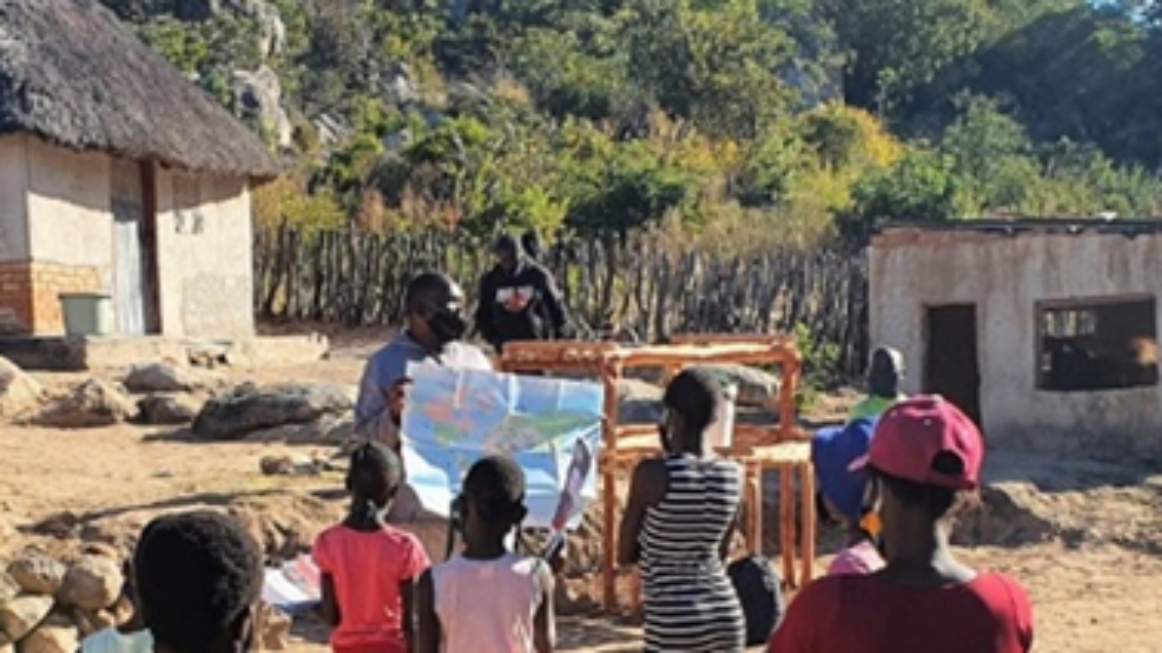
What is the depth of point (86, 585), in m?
9.078
